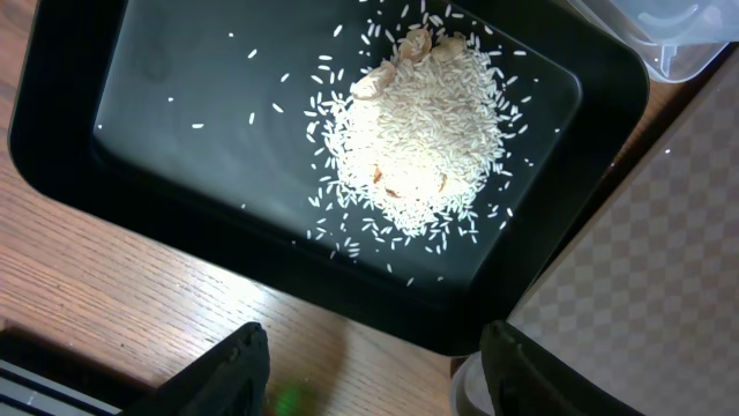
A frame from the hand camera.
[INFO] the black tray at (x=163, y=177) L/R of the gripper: left
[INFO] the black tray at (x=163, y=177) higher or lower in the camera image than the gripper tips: higher
